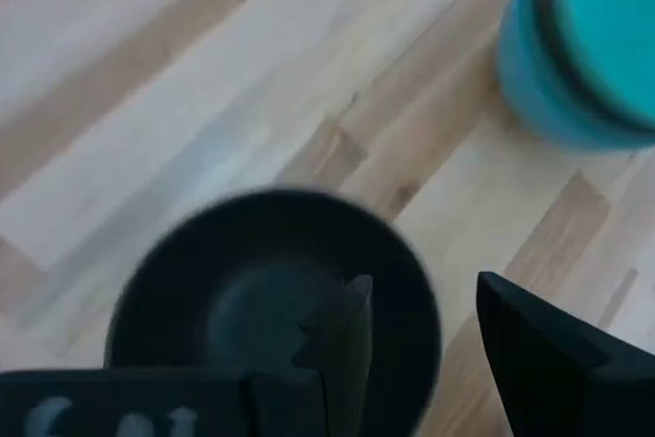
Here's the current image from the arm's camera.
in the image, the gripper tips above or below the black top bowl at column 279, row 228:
below
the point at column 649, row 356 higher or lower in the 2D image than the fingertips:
lower
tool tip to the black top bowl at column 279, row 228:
132 millimetres
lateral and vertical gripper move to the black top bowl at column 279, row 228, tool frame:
left: 71 millimetres, then down: 23 millimetres
